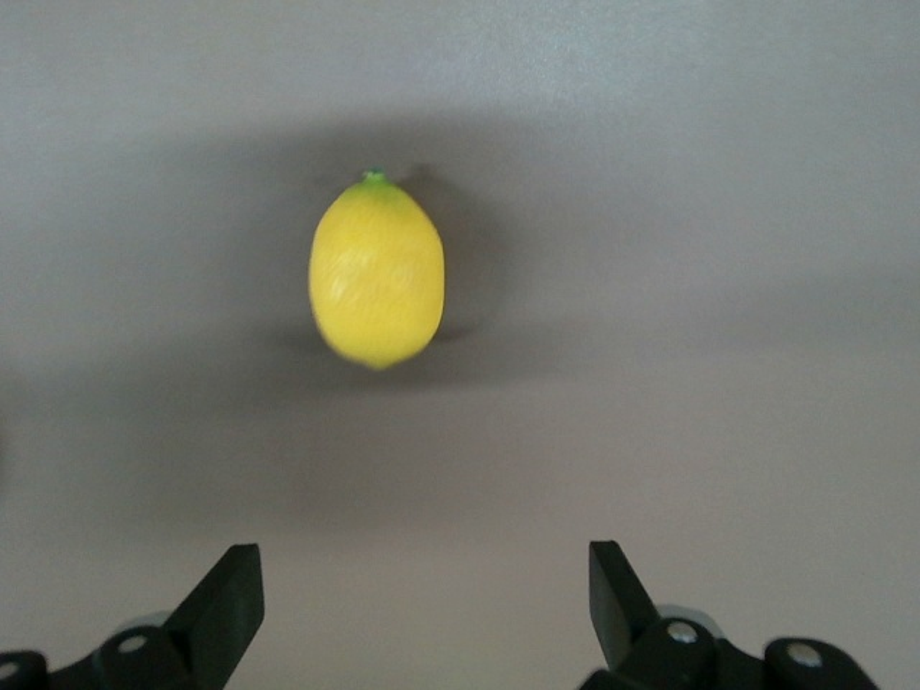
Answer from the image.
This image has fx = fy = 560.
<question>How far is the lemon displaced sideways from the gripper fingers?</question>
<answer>2.6 cm to the left.</answer>
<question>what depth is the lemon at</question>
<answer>24.6 cm.</answer>
